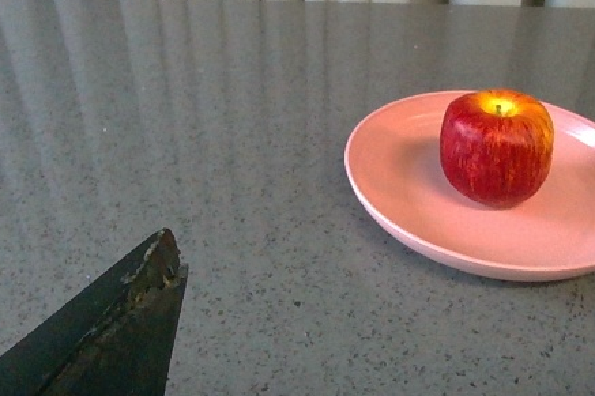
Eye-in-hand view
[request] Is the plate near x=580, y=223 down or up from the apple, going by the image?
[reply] Down.
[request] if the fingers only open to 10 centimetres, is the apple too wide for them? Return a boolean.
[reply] False
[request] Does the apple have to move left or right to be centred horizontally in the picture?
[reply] Left.
